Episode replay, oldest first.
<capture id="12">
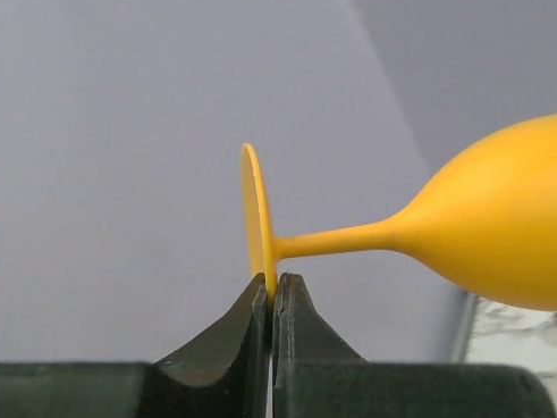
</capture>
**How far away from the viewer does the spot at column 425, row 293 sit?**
0.687 m

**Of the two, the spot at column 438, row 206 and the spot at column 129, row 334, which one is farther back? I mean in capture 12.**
The spot at column 129, row 334

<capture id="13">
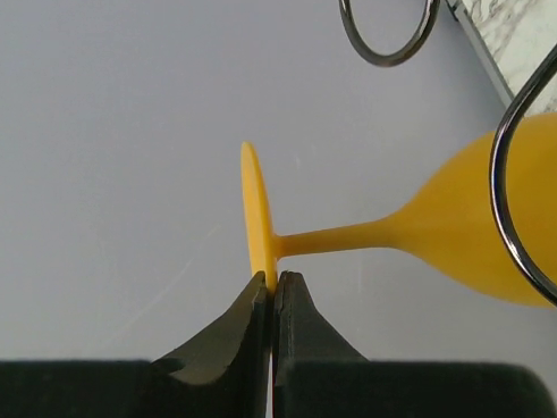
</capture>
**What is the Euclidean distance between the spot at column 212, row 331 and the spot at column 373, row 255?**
0.314 m

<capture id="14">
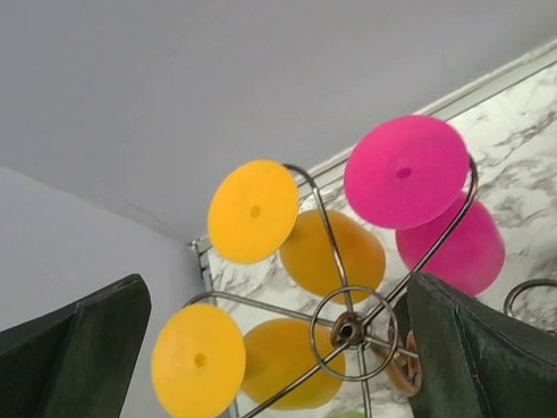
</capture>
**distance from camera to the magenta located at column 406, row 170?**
0.265 m

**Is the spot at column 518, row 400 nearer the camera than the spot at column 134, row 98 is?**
Yes

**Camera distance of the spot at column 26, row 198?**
0.564 m

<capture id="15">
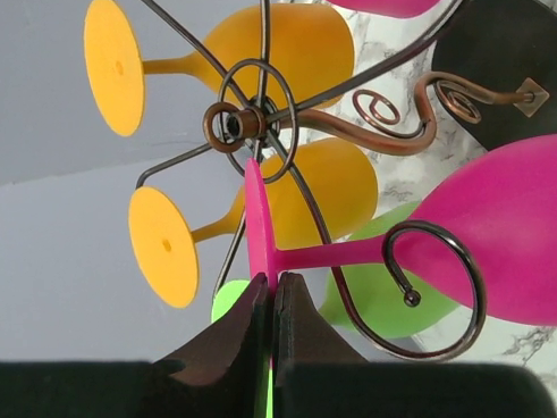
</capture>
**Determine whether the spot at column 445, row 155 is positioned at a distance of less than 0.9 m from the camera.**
Yes

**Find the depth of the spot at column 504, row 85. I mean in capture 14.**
0.616 m

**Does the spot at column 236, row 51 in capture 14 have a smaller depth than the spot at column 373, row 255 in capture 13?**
No

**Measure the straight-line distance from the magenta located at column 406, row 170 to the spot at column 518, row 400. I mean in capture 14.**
0.202 m

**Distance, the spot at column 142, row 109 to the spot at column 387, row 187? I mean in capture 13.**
0.236 m

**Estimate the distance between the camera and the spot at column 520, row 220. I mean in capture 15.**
0.148 m

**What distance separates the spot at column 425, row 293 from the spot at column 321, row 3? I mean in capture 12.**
0.445 m

